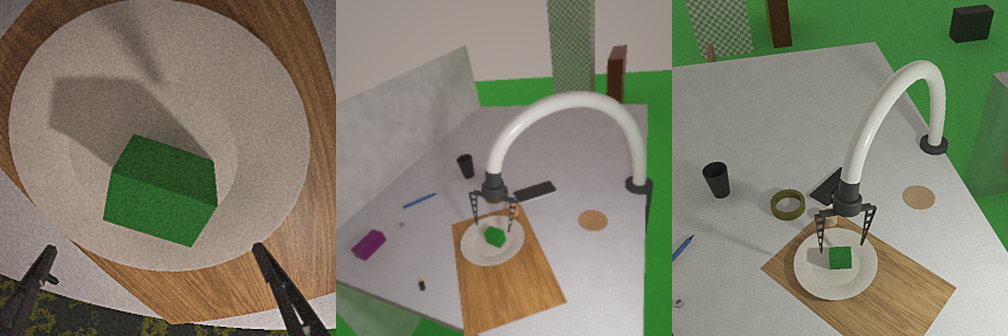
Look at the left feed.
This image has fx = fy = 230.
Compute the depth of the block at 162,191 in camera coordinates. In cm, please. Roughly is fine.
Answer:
around 11 cm
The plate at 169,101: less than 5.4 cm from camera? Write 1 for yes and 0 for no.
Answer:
0
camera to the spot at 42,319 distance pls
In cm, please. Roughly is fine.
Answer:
around 44 cm
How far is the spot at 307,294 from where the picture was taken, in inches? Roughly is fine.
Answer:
around 9 in
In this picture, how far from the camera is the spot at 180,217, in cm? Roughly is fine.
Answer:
around 11 cm
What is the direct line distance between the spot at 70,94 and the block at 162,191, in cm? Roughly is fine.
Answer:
around 8 cm
